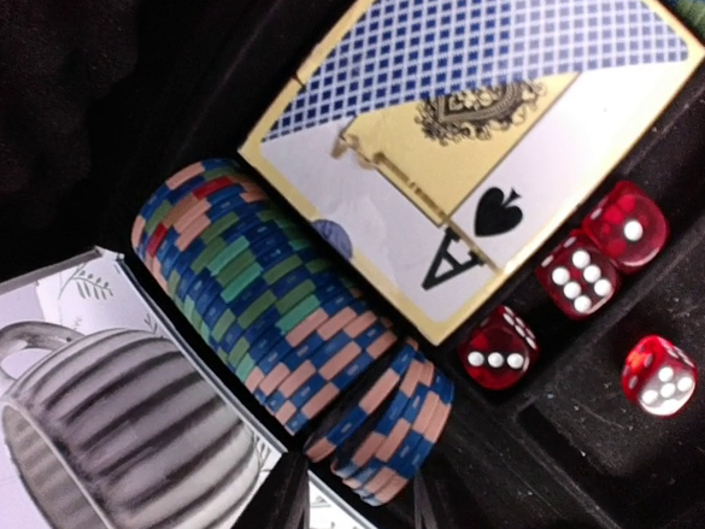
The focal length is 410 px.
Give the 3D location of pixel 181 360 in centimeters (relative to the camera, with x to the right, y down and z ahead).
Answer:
(-5.9, 3.3, 13.0)

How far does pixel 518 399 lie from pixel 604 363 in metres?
0.03

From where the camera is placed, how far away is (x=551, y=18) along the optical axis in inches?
2.63

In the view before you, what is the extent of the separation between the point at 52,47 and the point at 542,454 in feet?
0.51

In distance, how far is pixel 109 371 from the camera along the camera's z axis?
111mm

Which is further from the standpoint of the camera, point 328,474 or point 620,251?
point 328,474

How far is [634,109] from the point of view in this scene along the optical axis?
0.214 ft

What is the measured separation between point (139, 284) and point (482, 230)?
0.326 feet

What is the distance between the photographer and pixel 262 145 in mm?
94

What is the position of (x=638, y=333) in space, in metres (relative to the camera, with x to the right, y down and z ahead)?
(0.077, 0.019, 0.091)

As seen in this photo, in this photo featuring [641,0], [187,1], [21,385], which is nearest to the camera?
[641,0]

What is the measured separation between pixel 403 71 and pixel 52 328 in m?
0.18

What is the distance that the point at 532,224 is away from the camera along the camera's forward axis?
0.254 ft

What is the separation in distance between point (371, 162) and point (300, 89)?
0.080 ft

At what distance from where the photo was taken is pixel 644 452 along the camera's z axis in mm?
96

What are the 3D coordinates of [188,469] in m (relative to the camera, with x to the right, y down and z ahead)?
(-0.049, 0.061, 0.105)

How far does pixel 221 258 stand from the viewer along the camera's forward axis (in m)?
0.09

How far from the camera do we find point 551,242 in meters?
0.09

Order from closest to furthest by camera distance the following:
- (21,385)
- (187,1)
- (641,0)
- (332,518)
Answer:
(641,0) < (187,1) < (21,385) < (332,518)

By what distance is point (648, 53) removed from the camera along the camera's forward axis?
0.06 m

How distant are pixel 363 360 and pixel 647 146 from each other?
0.268ft

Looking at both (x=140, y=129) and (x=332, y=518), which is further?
(x=332, y=518)

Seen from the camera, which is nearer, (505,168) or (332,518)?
(505,168)
